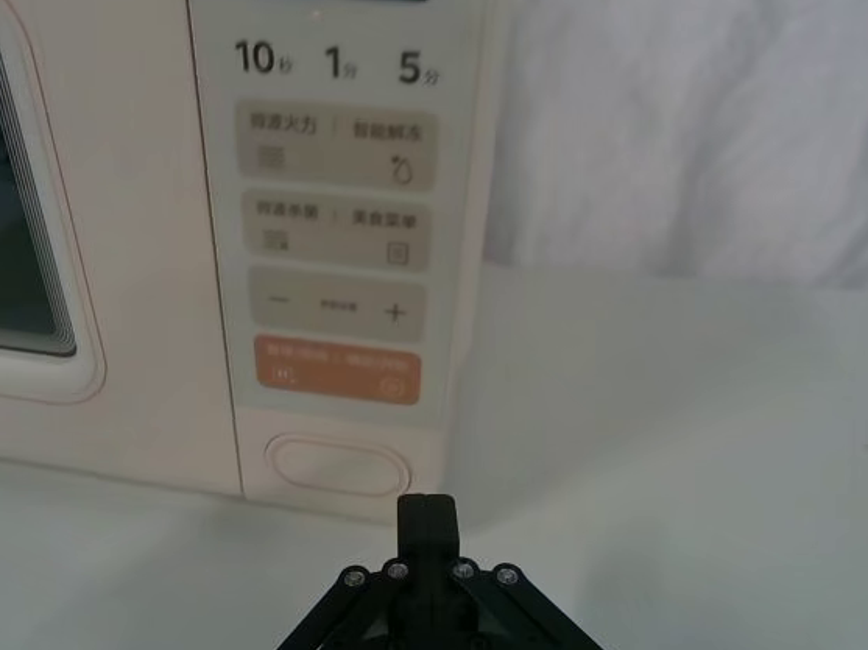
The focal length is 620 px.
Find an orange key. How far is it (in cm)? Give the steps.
Position in the image: (338, 370)
Edges: (255, 359), (419, 380)
Size in pixels = sqrt((419 - 255)^2 + (380 - 359)^2) = 165 px
Physical size ≈ 6.0 cm
Distance from the camera = focal length * physical size / size in pixels = 620 * 6.0 / 165 = 22.5 cm
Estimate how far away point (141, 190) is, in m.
0.19
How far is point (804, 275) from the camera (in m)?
0.54
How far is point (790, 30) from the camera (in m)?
0.45
